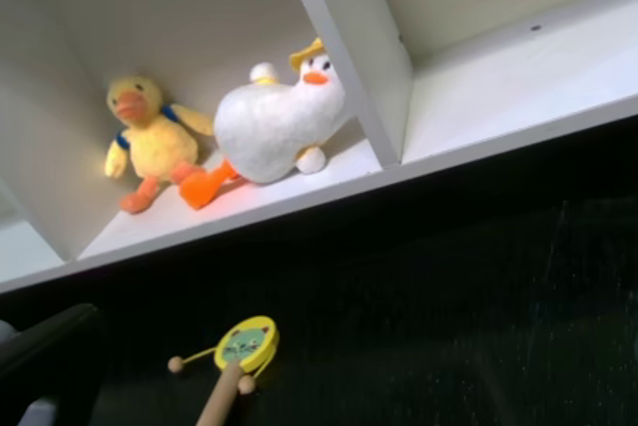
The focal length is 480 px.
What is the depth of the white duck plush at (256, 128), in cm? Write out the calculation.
Physical size: about 7.5 cm
Endpoints: (238, 88), (278, 178)
Size in pixels = sqrt((278 - 238)^2 + (178 - 88)^2) = 98 px
Depth = focal length * physical size / size in pixels = 480 * 7.5 / 98 = 36.7 cm
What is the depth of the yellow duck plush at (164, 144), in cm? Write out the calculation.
Physical size: about 8.6 cm
Endpoints: (112, 143), (196, 146)
Size in pixels = sqrt((196 - 112)^2 + (146 - 143)^2) = 84 px
Depth = focal length * physical size / size in pixels = 480 * 8.6 / 84 = 49.1 cm
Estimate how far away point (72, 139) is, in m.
0.469
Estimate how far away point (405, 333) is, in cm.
31.3
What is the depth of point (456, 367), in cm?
27.7
